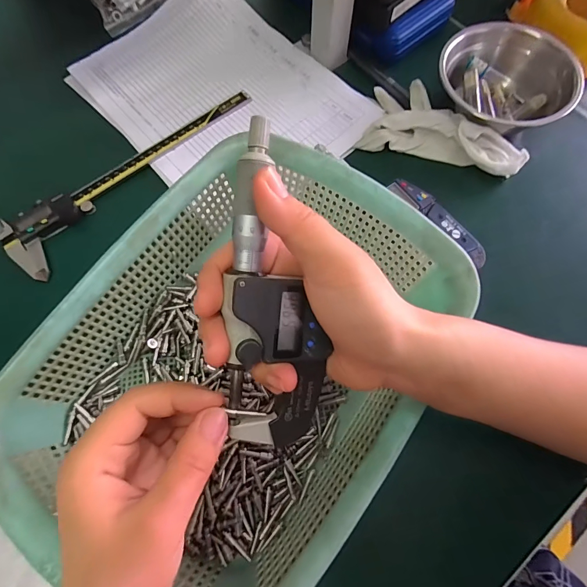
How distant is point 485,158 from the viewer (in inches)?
13.37

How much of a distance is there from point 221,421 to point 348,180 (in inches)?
7.25

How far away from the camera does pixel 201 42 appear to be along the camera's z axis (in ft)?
1.352

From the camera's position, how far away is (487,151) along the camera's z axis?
1.136 feet

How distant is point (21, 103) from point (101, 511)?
68.3 centimetres

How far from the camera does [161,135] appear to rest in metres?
0.375

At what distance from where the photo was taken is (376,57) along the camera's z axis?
0.400 m

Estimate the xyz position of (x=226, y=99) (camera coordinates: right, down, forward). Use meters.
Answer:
(-0.071, -0.208, 0.384)

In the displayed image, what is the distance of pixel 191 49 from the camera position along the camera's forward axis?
16.18 inches

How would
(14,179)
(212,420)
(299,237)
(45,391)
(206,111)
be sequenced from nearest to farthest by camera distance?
(299,237) → (212,420) → (45,391) → (206,111) → (14,179)

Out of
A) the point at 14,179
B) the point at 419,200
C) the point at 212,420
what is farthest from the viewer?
the point at 14,179

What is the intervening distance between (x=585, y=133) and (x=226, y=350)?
41.8 cm

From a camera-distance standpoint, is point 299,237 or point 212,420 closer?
point 299,237

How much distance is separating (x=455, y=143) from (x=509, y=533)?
1.122 feet

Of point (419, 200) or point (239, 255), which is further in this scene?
point (419, 200)

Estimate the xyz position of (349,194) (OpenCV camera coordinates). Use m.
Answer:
(0.042, -0.074, 0.267)

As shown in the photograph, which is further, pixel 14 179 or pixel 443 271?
pixel 14 179

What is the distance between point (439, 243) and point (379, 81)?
0.240m

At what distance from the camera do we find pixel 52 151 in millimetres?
602

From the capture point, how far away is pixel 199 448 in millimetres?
165

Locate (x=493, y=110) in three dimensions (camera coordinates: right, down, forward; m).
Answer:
(0.195, -0.178, 0.349)

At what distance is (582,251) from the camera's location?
0.340 metres

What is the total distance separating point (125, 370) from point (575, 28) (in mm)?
540
